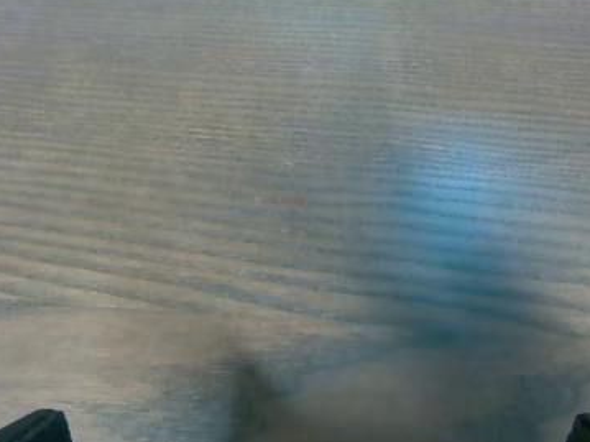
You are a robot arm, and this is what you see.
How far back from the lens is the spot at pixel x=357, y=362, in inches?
The depth is 6.9in.
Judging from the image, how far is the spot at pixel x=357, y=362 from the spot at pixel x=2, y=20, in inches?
Just about 9.5in.
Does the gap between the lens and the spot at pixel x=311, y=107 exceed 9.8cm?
Yep
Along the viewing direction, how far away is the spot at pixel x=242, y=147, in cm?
22.4cm, roughly.
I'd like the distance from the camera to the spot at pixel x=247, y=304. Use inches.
Maybe 7.4in.
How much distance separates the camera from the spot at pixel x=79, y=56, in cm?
It's roughly 25.6cm from the lens.
